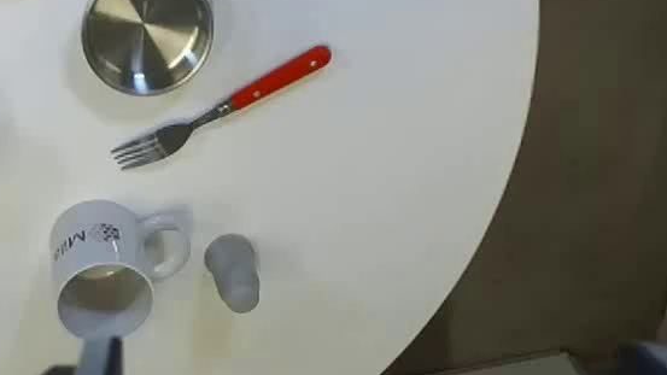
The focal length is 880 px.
Prompt: Can you tell how far pixel 643,94 is from the camera?
[A] 253cm [B] 117cm [C] 172cm
Response: [C] 172cm

Prompt: Quick one: pixel 615,9 nearer the lens than pixel 503,86?
[A] Yes [B] No
Response: [B] No

Prompt: Between pixel 192,253 and pixel 659,286, which is at greater depth?
[A] pixel 659,286 [B] pixel 192,253
Response: [A] pixel 659,286

Prompt: What's the camera depth reading for pixel 205,362?
[A] 41cm [B] 84cm
Response: [B] 84cm

Prompt: I need to know: is pixel 235,128 over 100cm from the camera?
[A] No [B] Yes
Response: [A] No

